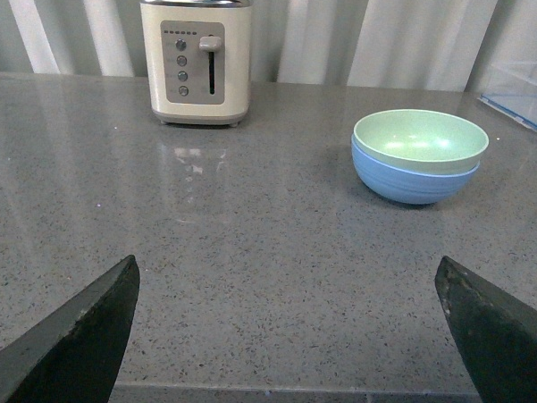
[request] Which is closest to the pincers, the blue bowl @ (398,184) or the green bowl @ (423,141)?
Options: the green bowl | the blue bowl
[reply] the blue bowl
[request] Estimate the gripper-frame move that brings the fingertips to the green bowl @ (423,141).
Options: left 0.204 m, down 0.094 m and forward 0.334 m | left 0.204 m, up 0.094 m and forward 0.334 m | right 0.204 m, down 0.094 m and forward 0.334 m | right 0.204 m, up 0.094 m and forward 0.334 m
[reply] right 0.204 m, down 0.094 m and forward 0.334 m
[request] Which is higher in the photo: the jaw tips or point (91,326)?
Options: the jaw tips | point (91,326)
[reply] the jaw tips
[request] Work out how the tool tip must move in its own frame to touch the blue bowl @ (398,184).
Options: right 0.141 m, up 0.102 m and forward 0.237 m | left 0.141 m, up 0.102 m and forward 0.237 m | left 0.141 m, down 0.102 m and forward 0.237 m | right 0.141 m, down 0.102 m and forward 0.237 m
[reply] right 0.141 m, down 0.102 m and forward 0.237 m
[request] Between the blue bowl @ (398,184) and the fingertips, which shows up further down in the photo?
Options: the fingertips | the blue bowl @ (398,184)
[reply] the fingertips
